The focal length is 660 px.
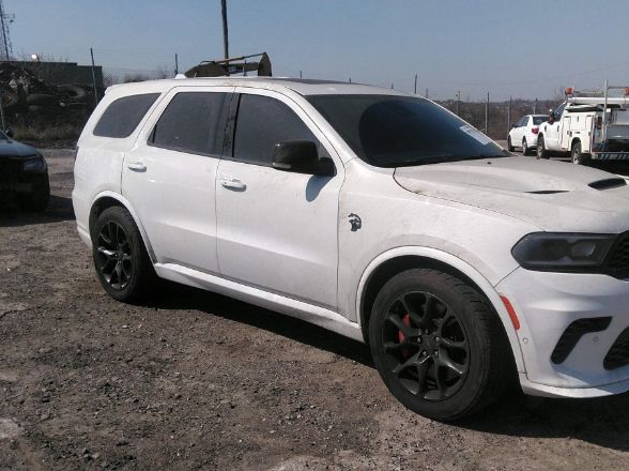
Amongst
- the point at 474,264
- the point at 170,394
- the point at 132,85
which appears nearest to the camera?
the point at 474,264

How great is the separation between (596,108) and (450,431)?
15.0m

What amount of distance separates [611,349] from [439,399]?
0.86 meters

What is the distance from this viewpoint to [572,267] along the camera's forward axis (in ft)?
9.66

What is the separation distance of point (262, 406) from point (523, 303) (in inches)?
60.1

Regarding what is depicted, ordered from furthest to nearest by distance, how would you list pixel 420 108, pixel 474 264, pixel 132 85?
pixel 132 85, pixel 420 108, pixel 474 264

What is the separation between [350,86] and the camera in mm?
4627

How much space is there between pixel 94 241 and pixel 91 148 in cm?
78

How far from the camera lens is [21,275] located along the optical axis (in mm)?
6440

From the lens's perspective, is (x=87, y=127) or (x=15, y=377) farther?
(x=87, y=127)

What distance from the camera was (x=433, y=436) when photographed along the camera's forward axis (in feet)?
10.6

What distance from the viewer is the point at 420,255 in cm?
327

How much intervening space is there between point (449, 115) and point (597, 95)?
15140 mm

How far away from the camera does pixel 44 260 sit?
7.06 meters

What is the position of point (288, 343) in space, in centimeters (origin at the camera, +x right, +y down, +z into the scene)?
(-18, 73, 455)

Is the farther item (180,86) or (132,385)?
(180,86)

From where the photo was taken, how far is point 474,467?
2.93 m

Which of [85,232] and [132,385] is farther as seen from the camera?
[85,232]

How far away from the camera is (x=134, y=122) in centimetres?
534

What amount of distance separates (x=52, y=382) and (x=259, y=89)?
7.23ft

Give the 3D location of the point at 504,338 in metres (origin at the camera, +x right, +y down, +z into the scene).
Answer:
(0.89, 0.48, 3.06)

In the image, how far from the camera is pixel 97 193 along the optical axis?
5.49 m

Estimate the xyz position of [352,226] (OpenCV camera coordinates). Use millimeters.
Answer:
(208, -50, 3610)
